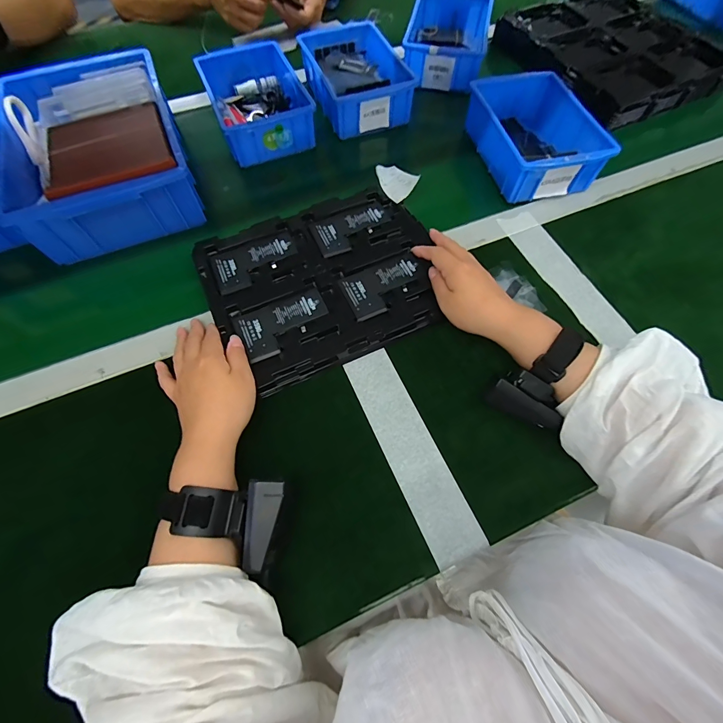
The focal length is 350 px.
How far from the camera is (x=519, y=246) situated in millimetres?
454

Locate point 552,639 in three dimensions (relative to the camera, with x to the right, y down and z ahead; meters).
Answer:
(0.119, 0.173, 0.217)

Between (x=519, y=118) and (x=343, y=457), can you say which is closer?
(x=343, y=457)

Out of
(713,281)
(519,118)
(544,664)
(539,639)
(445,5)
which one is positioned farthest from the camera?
(445,5)

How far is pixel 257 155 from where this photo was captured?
51.4 centimetres

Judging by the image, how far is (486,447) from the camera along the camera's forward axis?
339 millimetres

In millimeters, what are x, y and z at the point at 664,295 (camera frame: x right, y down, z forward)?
(368, -80, 423)

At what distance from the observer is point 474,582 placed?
12.50 inches

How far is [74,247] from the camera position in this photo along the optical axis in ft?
1.413

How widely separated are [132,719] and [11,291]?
0.596 m

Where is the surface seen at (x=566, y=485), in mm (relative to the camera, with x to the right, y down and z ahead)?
(194, 117, 329)

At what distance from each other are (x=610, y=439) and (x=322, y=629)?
289 mm

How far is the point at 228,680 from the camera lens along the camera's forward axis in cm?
22.7

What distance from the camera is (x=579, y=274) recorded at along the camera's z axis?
0.434 meters

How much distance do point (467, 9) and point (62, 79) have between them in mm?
688

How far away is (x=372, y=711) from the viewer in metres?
0.194

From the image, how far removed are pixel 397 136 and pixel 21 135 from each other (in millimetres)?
526

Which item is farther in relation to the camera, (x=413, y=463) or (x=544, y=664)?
(x=413, y=463)

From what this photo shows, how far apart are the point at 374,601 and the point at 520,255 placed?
0.418 metres

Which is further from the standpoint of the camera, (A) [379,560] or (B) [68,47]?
(B) [68,47]

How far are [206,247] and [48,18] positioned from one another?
26.10 inches

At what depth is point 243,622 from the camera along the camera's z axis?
0.241 meters

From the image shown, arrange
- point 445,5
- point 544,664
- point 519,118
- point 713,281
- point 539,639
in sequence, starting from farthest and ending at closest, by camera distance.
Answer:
point 445,5
point 519,118
point 713,281
point 539,639
point 544,664
